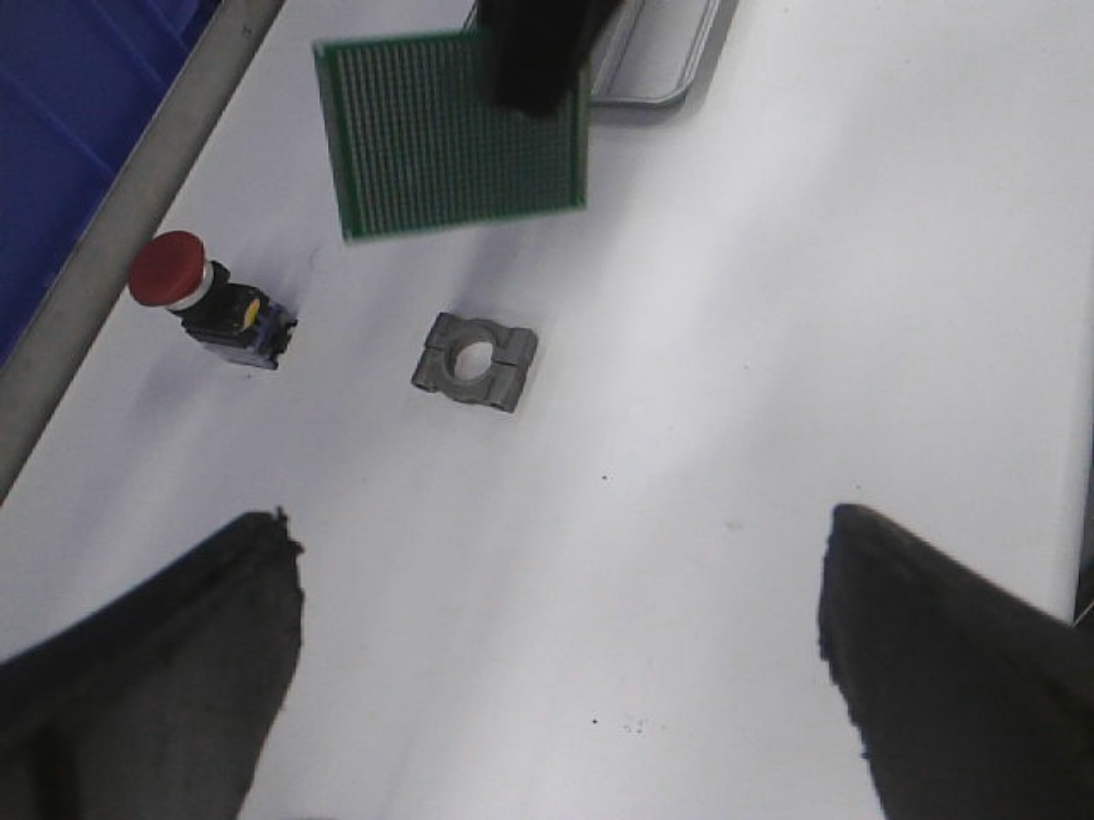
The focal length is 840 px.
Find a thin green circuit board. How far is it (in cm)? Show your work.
Position in the image: (428, 154)
Edges: (329, 142), (586, 106)
Apparent size = √((586 − 329)² + (142 − 106)²) = 260 px
Actual size ≈ 7.3 cm
Depth = focal length × actual size ÷ apparent size = 840 × 7.3 ÷ 260 = 23.6 cm
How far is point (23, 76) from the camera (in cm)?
39.2
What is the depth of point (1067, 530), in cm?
28.0
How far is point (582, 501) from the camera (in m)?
0.336
